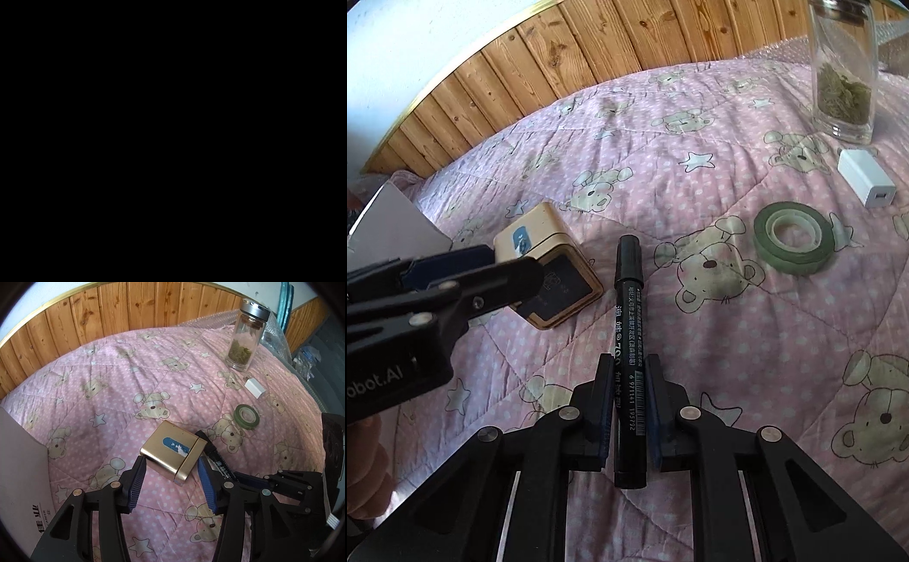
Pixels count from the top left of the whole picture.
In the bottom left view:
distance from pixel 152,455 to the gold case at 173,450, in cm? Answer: approx. 2.0 cm
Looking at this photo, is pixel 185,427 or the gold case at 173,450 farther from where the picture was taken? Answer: pixel 185,427
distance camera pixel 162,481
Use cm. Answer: approx. 14.9 cm
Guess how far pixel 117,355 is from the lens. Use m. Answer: approx. 0.281 m
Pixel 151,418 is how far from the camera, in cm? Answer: approx. 19.2 cm
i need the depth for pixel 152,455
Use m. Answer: approx. 0.121 m
